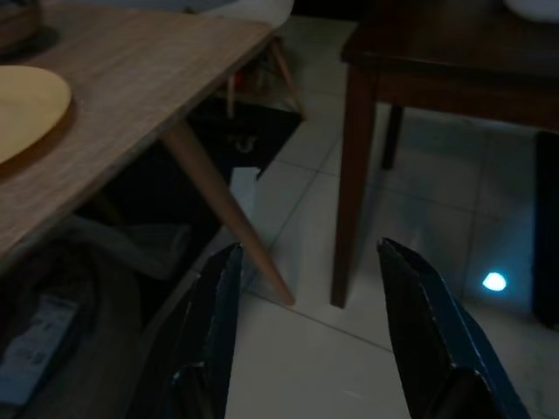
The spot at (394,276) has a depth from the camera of 9.7 centimetres.
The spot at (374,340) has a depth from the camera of 83.6 centimetres.
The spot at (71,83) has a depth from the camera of 39.9 centimetres.
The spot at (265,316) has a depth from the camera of 89.8 centimetres.
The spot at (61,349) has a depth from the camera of 52.6 centimetres.
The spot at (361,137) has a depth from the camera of 54.4 centimetres.
